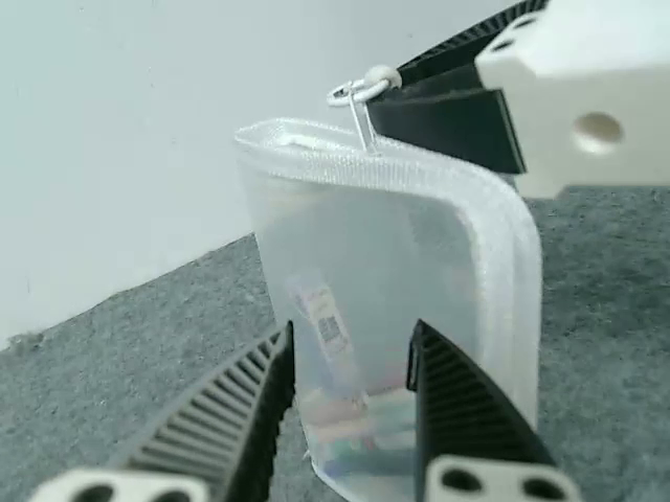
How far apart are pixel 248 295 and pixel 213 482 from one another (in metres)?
0.376

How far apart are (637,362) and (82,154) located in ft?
1.572

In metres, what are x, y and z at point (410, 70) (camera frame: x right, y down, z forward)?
(0.027, -0.066, 0.166)

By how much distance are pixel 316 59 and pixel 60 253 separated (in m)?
0.335

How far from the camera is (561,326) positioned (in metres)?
0.296

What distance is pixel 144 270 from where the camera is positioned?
0.533 meters

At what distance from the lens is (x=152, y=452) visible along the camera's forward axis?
8.4 cm

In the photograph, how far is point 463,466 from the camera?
71mm

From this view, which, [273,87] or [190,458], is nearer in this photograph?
[190,458]

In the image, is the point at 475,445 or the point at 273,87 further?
the point at 273,87

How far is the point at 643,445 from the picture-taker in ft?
0.788

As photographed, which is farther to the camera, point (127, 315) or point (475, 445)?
point (127, 315)

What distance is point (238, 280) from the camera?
0.467 m

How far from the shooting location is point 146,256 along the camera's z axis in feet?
1.727

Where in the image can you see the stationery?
[341,419]

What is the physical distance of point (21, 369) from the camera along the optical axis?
0.472 meters

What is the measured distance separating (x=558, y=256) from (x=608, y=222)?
0.161 ft

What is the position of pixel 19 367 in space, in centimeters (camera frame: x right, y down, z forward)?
(-31.8, 11.2, 47.6)
